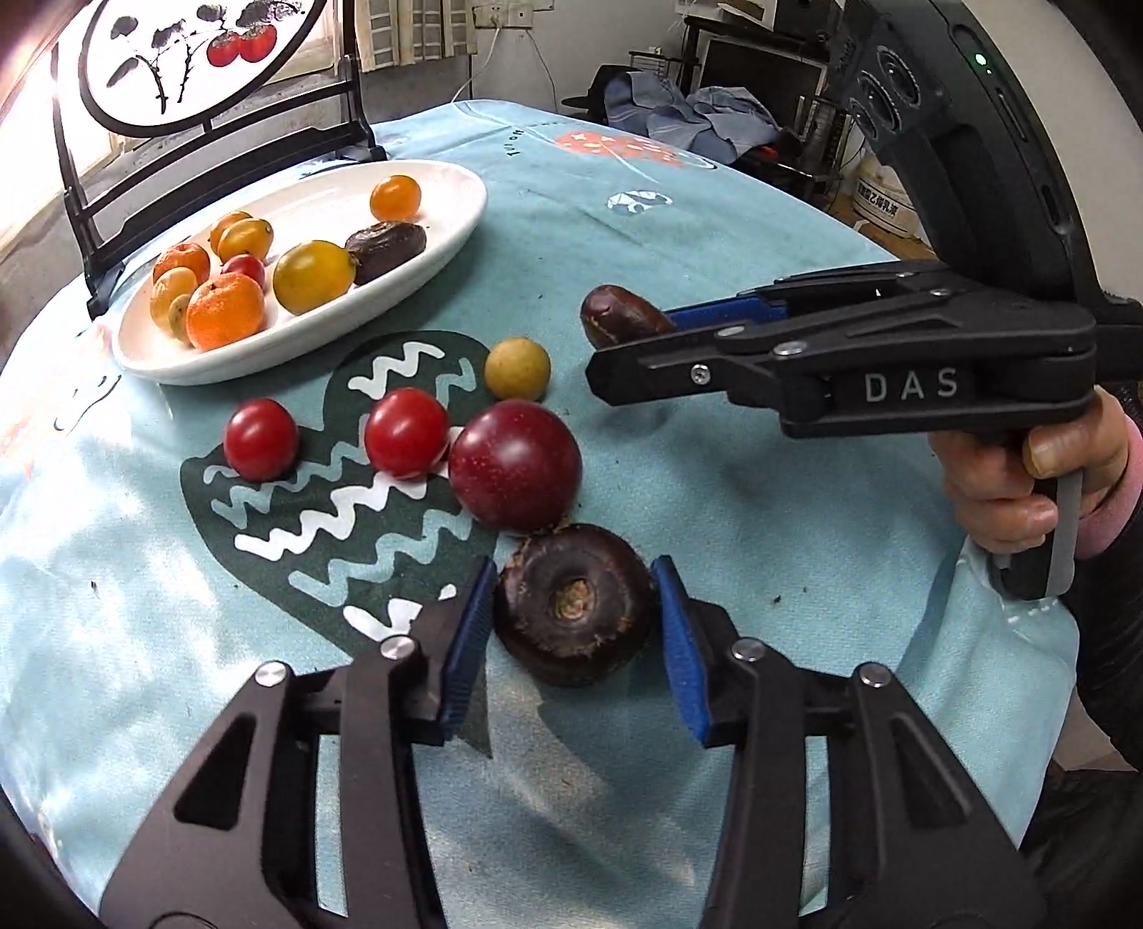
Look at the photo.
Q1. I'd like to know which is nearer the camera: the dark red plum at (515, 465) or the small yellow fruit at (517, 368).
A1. The dark red plum

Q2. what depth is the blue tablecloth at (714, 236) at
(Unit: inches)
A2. 9.8 in

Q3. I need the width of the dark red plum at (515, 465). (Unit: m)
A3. 0.038 m

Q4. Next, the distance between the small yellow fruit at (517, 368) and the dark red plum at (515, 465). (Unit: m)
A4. 0.050 m

